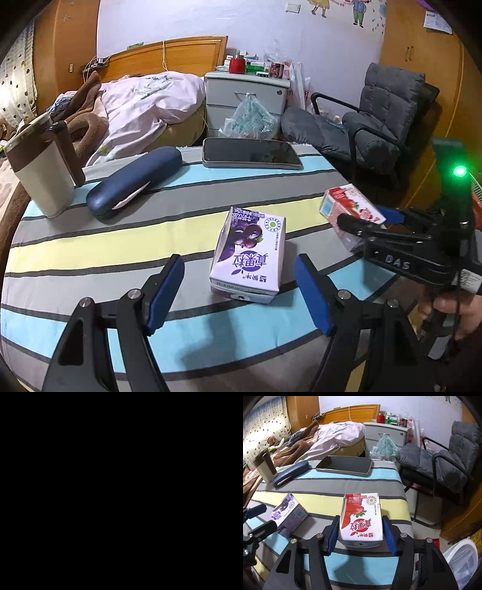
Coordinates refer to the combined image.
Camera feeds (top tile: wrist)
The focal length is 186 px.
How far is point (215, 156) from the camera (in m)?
0.270
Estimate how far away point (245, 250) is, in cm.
13.6
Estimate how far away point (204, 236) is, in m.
0.181
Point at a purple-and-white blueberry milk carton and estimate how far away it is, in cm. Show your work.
Pixel: (248, 254)
Opposite edges: (216, 249), (282, 262)
Apparent span = √((282 − 216)² + (262 − 249)²) = 67 px
Real span ≈ 5.0 cm
Distance from the camera = focal length × real span / apparent span = 186 × 5.0 / 67 = 13.9 cm
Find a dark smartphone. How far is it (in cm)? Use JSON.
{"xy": [251, 152], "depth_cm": 28.8}
